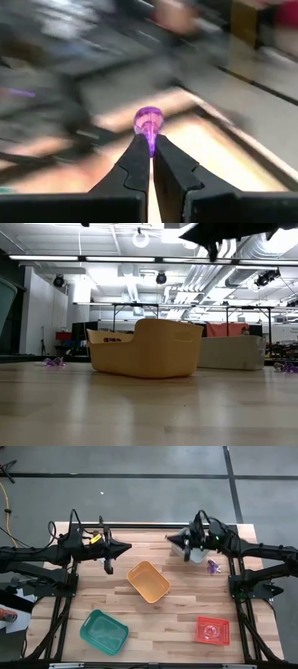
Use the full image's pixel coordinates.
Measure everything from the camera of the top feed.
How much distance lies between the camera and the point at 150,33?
344.2cm

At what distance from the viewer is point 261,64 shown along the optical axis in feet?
9.450

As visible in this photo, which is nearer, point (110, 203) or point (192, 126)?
point (110, 203)

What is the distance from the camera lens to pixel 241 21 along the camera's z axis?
2922 millimetres

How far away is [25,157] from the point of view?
2.048ft

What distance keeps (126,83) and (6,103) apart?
1.582 metres

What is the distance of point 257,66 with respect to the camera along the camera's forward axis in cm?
286.1

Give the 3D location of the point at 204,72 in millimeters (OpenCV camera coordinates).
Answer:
(704, -510, 3035)

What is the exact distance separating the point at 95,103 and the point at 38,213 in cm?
283.6

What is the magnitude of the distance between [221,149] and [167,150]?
507 mm

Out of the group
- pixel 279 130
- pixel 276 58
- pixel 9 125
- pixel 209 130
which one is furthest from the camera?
pixel 276 58

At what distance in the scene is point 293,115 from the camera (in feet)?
6.366

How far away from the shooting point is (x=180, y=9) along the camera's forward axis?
2.194 metres

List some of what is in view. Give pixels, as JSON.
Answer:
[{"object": "purple trinket", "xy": [148, 122]}]

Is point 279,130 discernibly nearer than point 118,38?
Yes

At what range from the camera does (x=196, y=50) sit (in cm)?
355.2

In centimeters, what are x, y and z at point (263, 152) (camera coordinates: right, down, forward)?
(23.8, 8.6, 50.4)

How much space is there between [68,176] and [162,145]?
1.832ft
